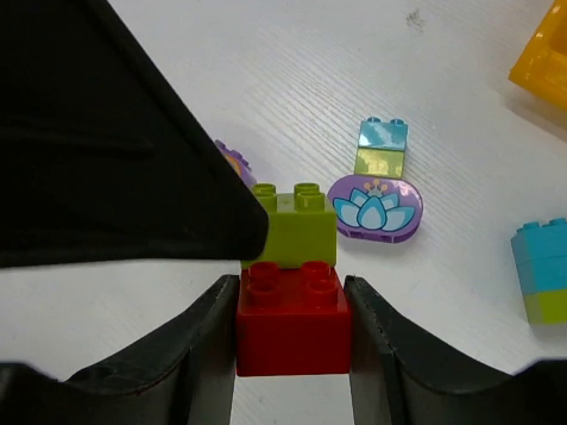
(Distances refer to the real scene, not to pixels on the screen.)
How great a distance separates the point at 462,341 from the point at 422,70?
0.646ft

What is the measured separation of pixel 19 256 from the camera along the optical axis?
8.6 centimetres

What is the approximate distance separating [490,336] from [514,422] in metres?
0.294

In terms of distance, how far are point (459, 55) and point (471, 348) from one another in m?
0.211

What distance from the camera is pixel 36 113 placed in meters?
0.085

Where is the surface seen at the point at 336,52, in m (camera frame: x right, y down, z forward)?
(0.042, -0.125, 0.369)

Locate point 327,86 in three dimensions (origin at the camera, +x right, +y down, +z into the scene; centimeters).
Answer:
(3.4, -9.8, 36.4)

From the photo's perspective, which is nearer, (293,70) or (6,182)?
(6,182)

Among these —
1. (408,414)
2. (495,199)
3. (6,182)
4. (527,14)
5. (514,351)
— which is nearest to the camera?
(408,414)

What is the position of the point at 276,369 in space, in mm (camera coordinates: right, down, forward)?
(-2, 42, 125)

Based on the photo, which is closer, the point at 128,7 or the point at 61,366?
the point at 61,366

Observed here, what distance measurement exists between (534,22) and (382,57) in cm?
11.3

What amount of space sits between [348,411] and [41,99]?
0.936ft

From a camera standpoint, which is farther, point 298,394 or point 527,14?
point 527,14

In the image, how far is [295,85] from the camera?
0.371m

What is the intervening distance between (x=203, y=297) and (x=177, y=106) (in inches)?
2.10

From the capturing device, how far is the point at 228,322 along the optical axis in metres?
0.118

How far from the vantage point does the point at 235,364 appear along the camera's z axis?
0.127 meters

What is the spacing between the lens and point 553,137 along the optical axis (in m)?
0.320

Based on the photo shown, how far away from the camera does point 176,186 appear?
0.330 feet

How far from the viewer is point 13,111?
0.275 feet

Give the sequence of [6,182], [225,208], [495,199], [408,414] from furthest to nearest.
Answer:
[495,199] → [225,208] → [6,182] → [408,414]

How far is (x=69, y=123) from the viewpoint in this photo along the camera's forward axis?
8.8cm
